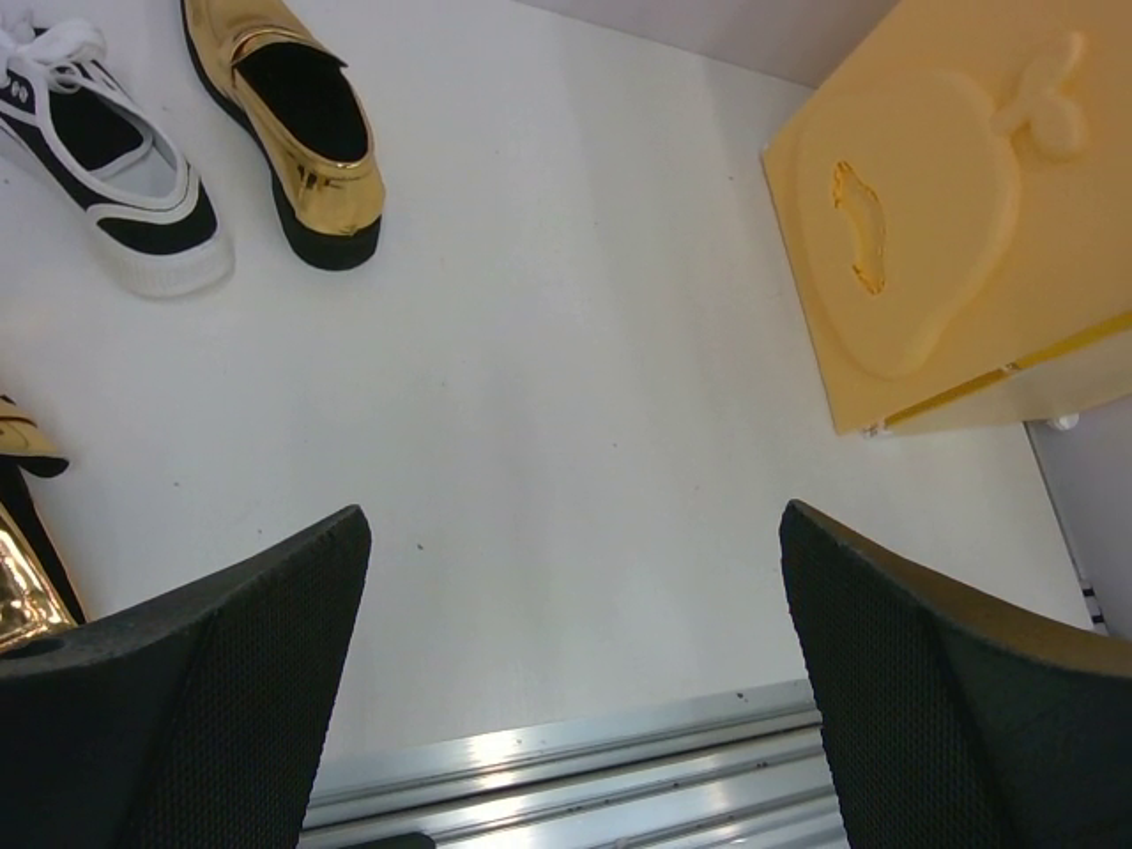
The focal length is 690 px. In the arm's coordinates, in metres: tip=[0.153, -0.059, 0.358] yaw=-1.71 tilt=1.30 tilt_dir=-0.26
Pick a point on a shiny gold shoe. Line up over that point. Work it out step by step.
Shiny gold shoe: pixel (41, 605)
Spot straight below the gripper: (357, 651)
Gap right in the image ≈ -0.166 m
Gap up in the image ≈ 0.012 m
Image right, in the arm's axes = (cos(yaw), sin(yaw)) = (cos(-1.71), sin(-1.71)) = (-0.139, -0.990)
Image up, in the arm's axes = (-sin(yaw), cos(yaw)) = (0.990, -0.139)
Move = gap right × image right + gap up × image up = -0.166 × (-0.139, -0.990) + 0.012 × (0.990, -0.139) = (0.035, 0.163) m
Goal = tip + move = (0.153, -0.059) + (0.035, 0.163) = (0.188, 0.104) m
Distance to move = √(0.035² + 0.163²) = 0.167 m
Lined up to begin with (within 0.02 m)? 0.167 ≥ 0.02, so no
